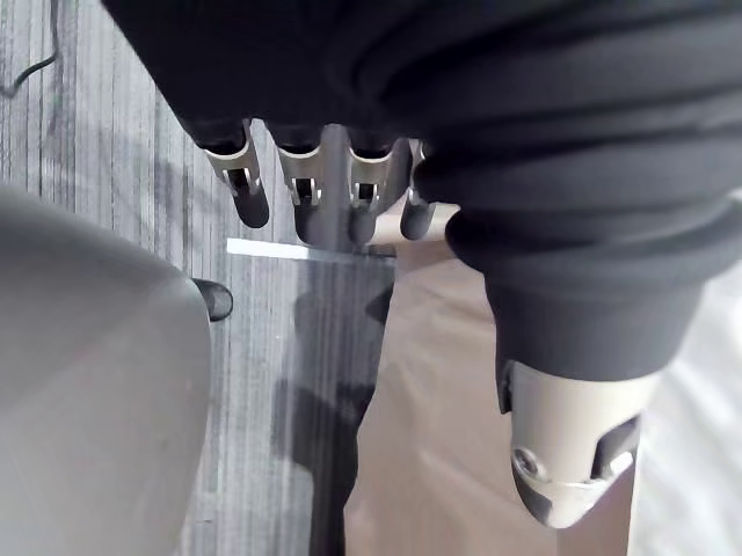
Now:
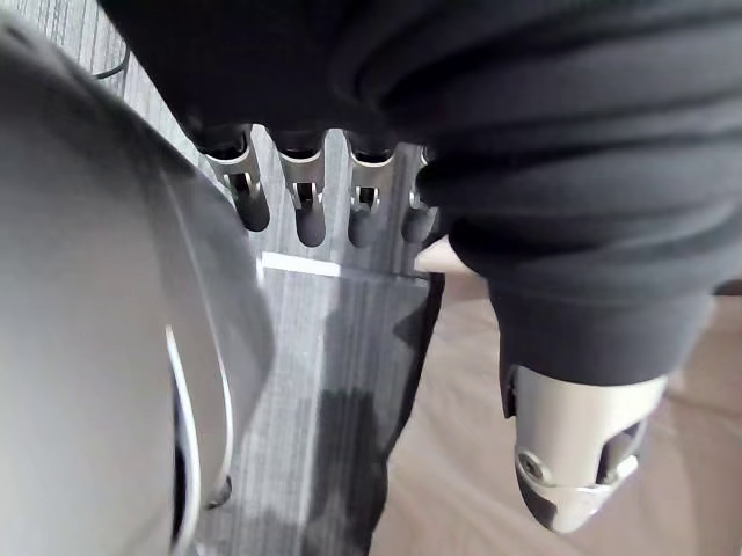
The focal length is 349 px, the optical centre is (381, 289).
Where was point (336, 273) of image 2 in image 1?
[304, 256]
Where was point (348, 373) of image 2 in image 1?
[322, 354]
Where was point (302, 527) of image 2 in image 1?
[286, 505]
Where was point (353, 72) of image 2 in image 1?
on the gripper
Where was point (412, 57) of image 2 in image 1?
on the gripper
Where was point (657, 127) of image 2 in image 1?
on the gripper
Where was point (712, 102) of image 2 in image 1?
on the gripper
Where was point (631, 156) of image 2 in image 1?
on the gripper
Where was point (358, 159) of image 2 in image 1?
on the gripper
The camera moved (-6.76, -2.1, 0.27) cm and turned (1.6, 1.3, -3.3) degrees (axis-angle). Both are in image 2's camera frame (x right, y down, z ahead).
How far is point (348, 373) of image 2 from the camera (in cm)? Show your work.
In image 1: (322, 354)
Lens distortion: small
With the camera's turn undone = (322, 354) rotated by (-1.6, -1.3, 3.3) degrees = (310, 361)
Parallax in x = 310 − 348 = -38 px
Pixels from centre = 310 − 381 = -71 px
Depth = (focal length × move right − pixels from centre × move ahead) / parallax = (349 × (-6.76) − (-71) × 0.27) / (-38) = (-2359.24 − (-19.17)) / (-38) = -2340.07 / (-38) = 61.6 cm
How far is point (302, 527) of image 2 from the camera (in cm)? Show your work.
In image 1: (286, 505)
Lens distortion: small
With the camera's turn undone = (286, 505) rotated by (-1.6, -1.3, 3.3) degrees = (263, 514)
Parallax in x = 263 − 302 = -39 px
Pixels from centre = 263 − 381 = -118 px
Depth = (focal length × move right − pixels from centre × move ahead) / parallax = (349 × (-6.76) − (-118) × 0.27) / (-39) = (-2359.24 − (-31.86)) / (-39) = -2327.38 / (-39) = 59.7 cm
